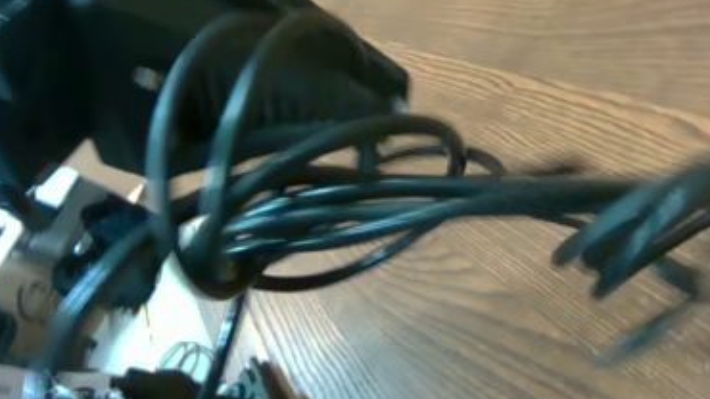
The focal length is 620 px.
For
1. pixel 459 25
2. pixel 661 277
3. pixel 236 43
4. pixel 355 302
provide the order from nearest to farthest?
1. pixel 236 43
2. pixel 661 277
3. pixel 355 302
4. pixel 459 25

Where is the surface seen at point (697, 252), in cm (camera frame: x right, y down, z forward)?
(19.5, 3.0, 33.2)

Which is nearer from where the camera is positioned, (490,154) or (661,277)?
(661,277)

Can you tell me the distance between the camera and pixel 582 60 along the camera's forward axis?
0.485 m

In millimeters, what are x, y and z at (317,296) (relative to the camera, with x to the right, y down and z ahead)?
(-35, 97, 631)

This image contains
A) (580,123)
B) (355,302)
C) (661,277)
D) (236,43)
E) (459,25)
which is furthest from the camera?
(459,25)

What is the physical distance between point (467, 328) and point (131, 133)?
0.327 metres

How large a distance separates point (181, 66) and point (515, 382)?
0.317m

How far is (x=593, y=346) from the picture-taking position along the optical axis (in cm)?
35.9

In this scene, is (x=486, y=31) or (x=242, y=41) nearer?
(x=242, y=41)

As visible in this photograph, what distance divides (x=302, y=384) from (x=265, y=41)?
0.475 meters

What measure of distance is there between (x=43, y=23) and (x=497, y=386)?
0.345 meters

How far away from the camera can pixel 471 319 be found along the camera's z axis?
0.450 metres

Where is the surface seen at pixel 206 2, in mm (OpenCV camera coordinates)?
(-35, -48, 156)

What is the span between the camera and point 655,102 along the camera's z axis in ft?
1.332

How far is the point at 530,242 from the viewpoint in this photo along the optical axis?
43.8 cm

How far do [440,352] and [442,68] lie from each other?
316mm

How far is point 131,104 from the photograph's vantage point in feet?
0.552

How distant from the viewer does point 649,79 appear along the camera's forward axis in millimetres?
418

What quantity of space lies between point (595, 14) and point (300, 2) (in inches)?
15.93

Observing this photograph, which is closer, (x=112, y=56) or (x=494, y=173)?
(x=112, y=56)

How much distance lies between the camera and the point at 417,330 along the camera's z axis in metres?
0.491

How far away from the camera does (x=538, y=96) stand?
50.5cm
